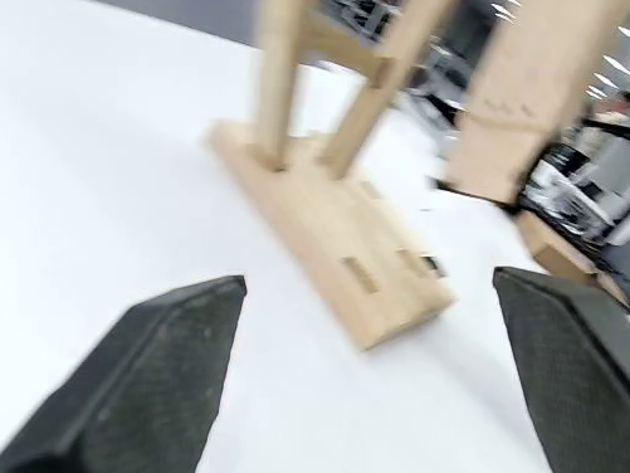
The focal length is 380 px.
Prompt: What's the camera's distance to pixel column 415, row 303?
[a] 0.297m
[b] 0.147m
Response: [a] 0.297m

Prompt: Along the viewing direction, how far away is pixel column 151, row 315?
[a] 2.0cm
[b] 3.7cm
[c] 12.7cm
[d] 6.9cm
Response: [d] 6.9cm

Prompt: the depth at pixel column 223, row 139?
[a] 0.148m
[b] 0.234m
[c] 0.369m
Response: [c] 0.369m

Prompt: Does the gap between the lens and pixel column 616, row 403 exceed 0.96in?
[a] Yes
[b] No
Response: [a] Yes

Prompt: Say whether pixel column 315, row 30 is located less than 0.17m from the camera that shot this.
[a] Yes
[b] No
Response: [b] No

